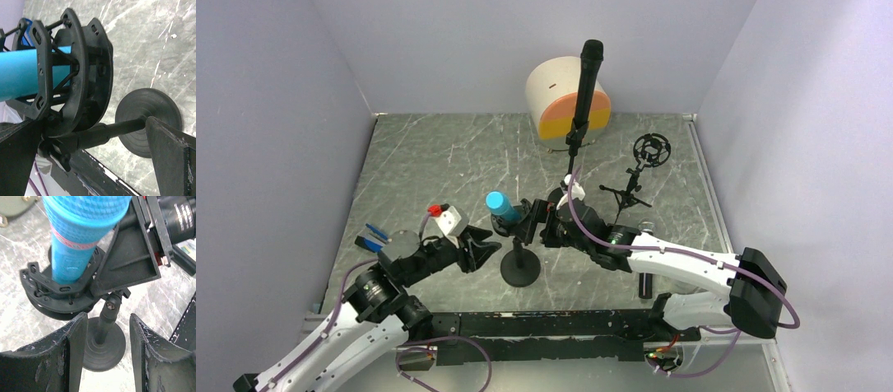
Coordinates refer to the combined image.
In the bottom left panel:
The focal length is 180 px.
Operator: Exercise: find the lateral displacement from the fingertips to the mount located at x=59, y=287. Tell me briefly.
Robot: 0.053 m to the left or so.
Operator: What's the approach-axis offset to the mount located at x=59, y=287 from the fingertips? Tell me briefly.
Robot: The mount located at x=59, y=287: 0.039 m.
